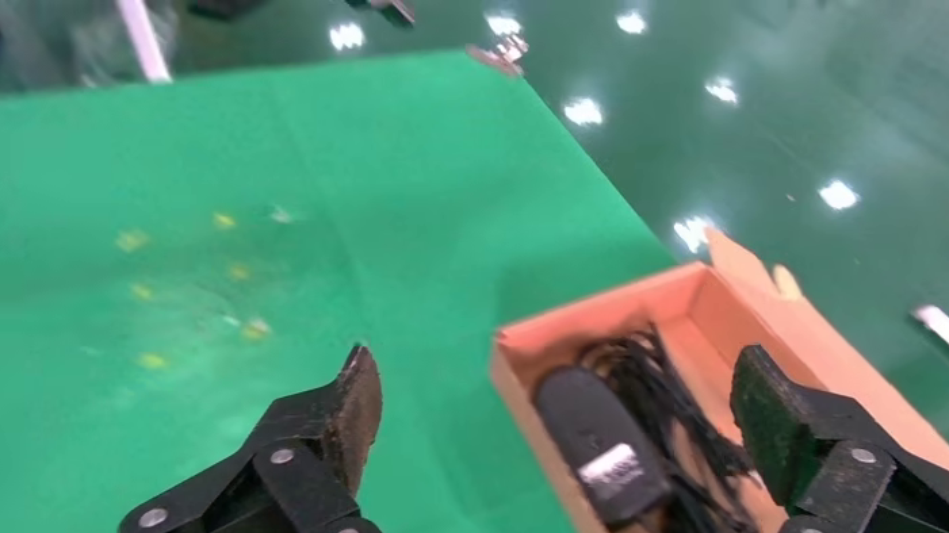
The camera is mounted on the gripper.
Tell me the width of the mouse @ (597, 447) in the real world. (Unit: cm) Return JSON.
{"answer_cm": 4.8}
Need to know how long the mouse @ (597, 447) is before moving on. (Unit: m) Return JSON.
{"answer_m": 0.100}
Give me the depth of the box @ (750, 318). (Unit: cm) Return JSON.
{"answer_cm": 41.4}
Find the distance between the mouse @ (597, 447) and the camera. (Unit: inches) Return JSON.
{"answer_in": 13.4}
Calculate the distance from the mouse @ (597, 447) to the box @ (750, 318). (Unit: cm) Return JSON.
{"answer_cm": 15.8}
